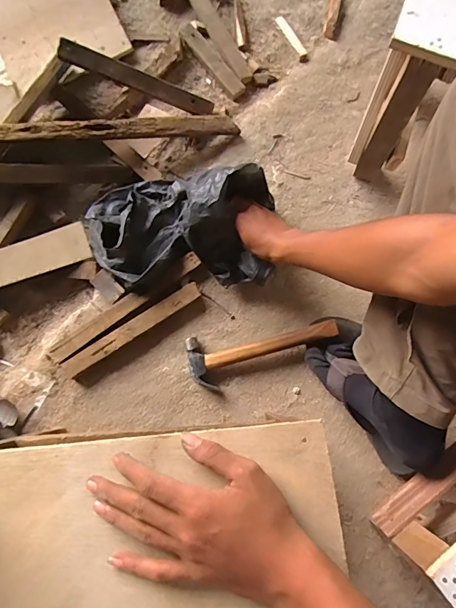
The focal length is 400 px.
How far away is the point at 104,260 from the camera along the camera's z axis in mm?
659

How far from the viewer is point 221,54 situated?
0.780 m

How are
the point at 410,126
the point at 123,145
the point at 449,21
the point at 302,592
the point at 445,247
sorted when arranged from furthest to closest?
the point at 123,145 > the point at 410,126 > the point at 449,21 > the point at 445,247 > the point at 302,592

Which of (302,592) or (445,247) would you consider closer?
(302,592)

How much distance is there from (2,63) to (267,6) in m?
0.536

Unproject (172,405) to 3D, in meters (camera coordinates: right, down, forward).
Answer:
(-0.092, 0.167, 0.662)

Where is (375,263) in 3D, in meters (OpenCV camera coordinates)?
(0.148, -0.040, 0.404)

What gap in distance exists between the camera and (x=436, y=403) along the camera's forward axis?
0.487m

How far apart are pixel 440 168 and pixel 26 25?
81.6cm

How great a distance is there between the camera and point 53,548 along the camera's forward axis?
1.077 ft

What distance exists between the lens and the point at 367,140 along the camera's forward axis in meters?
0.654

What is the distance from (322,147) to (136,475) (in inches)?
26.02

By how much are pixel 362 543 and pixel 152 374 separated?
1.388ft

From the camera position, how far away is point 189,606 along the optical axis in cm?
32.3

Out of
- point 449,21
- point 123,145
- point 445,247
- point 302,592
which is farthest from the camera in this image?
point 123,145

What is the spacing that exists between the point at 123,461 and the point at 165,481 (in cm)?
4.5

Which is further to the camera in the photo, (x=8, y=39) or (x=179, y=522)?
(x=8, y=39)

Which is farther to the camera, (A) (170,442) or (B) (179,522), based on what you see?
(A) (170,442)

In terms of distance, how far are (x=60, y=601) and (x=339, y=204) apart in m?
0.674

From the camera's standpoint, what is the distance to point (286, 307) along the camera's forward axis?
701mm

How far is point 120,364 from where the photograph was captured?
2.207 ft

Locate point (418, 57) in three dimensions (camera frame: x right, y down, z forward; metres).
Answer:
(0.234, -0.303, 0.494)

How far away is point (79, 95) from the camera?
77.7 centimetres
